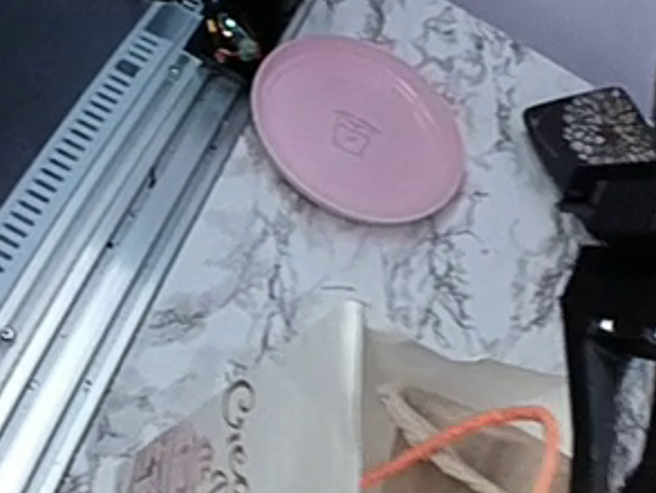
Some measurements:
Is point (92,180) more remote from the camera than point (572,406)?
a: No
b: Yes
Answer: b
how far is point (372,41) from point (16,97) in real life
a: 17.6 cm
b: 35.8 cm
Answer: b
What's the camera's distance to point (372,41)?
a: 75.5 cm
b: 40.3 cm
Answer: a
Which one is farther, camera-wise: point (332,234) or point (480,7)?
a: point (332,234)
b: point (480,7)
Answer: b
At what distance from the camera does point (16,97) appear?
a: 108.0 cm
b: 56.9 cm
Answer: b
